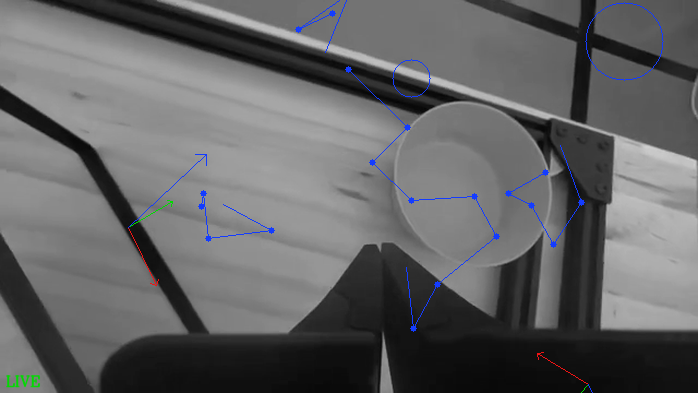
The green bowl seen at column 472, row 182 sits 20.7cm from the gripper's fingertips.
